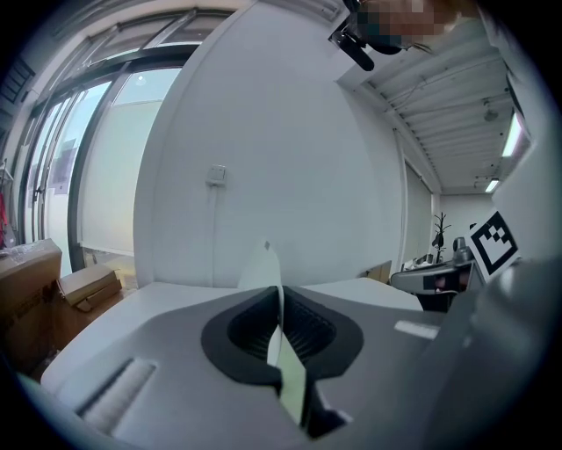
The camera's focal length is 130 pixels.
Question: closer to camera: the point at [173, 152] or the point at [292, 140]?
Answer: the point at [173, 152]

Question: The point at [362, 266] — depth? Answer in inches.
Answer: 35.6 in

Question: Give the depth of the point at [208, 141] relative to the camera. Answer in inches.
Answer: 20.5 in

Question: farther from camera: the point at [237, 116] or the point at [163, 188]?
Answer: the point at [237, 116]

Question: Estimate the camera's range to the point at [386, 215]. Answer in inches.
Answer: 41.0 in

Question: Distance from the point at [386, 215] to the point at [173, 152]? Answer in inches.
Answer: 64.4 in

